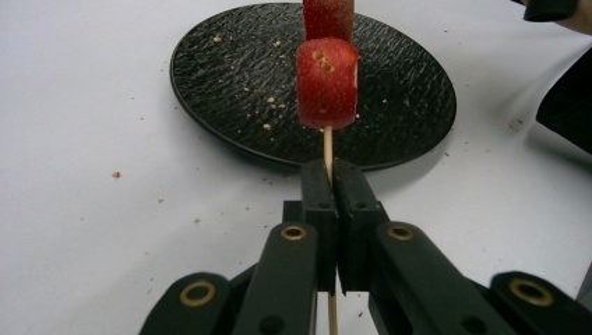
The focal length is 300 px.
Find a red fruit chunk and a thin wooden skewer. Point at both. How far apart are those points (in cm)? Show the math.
Red fruit chunk: pixel (326, 55), depth ≈ 9.1 cm
Thin wooden skewer: pixel (330, 169), depth ≈ 10.3 cm
Difference across the image ≈ 3.4 cm
Depth difference = 10.3 - 9.1 = 1.2 cm
Straight-line distance = √(difference across the image² + depth difference²) = √(3.4² + 1.2²) = 3.6 cm
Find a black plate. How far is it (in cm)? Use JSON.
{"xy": [233, 62], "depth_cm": 23.5}
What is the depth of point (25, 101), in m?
0.201
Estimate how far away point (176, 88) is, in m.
0.188
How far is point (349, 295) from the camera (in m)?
0.135
